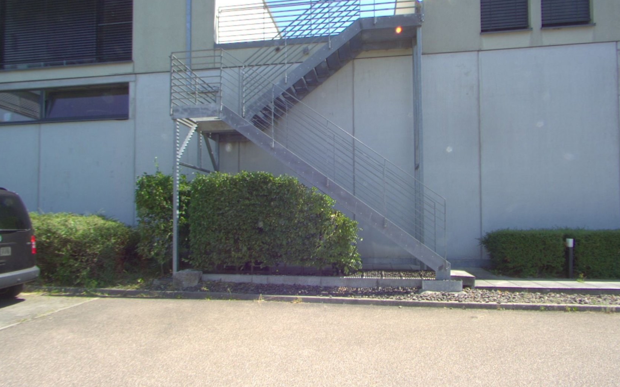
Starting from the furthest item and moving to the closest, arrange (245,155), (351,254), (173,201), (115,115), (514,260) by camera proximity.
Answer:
1. (115,115)
2. (245,155)
3. (173,201)
4. (514,260)
5. (351,254)

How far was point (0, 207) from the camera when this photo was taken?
5825 millimetres

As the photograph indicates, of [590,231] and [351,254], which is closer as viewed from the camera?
[351,254]

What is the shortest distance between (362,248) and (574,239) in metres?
4.20

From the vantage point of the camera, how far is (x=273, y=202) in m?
6.80

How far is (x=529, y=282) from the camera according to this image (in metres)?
6.73

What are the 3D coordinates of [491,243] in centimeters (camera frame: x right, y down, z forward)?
(384, 103, 776)

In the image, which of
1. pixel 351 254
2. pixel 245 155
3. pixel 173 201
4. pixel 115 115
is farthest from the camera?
pixel 115 115

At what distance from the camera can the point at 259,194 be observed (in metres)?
6.79

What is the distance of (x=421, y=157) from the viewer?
766cm

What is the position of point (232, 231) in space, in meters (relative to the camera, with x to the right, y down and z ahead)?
(-1.49, 0.71, 7.11)

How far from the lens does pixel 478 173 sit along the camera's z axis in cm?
844

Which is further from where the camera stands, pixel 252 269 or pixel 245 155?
pixel 245 155

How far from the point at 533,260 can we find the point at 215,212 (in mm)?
6125

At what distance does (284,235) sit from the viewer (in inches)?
263

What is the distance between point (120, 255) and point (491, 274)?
7.63 meters

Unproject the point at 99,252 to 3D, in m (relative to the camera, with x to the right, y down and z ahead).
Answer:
(-4.06, 1.09, 7.10)

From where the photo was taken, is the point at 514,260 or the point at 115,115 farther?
the point at 115,115

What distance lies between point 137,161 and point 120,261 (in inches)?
127

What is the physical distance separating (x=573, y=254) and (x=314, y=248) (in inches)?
193

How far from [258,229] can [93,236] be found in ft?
10.6

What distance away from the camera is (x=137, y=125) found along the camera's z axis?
9.85m

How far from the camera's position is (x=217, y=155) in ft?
30.4
